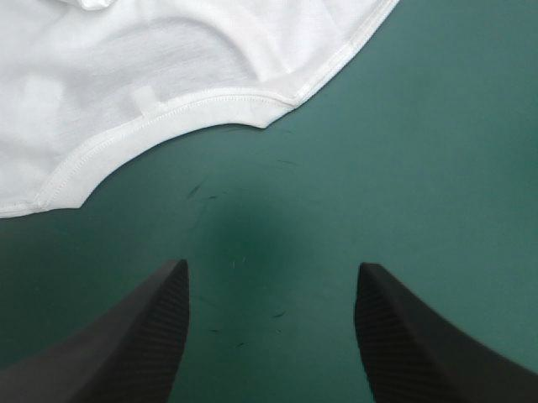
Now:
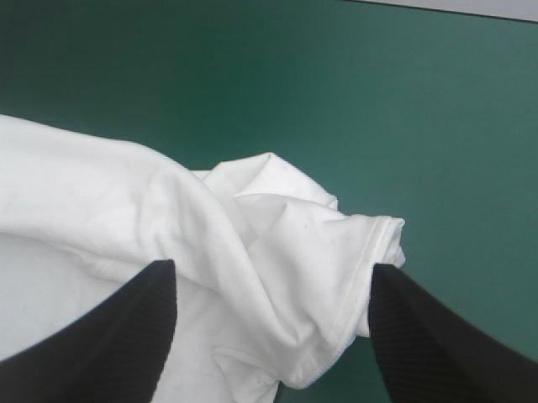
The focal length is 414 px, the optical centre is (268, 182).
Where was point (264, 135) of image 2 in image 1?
out of view
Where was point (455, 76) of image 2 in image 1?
out of view
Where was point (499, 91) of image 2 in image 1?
out of view
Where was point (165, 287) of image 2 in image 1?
on the gripper
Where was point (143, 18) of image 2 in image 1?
out of view
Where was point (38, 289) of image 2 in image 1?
out of view
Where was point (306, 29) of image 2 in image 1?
out of view
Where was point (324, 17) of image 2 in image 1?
out of view
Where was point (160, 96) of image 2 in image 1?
out of view
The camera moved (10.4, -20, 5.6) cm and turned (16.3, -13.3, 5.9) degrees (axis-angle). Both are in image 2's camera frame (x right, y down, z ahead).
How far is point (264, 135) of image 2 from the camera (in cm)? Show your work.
In image 1: out of view, so can't triangulate
Estimated depth ≈ 31.5 cm
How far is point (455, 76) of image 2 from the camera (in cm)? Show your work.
In image 1: out of view, so can't triangulate
Estimated depth ≈ 30.4 cm
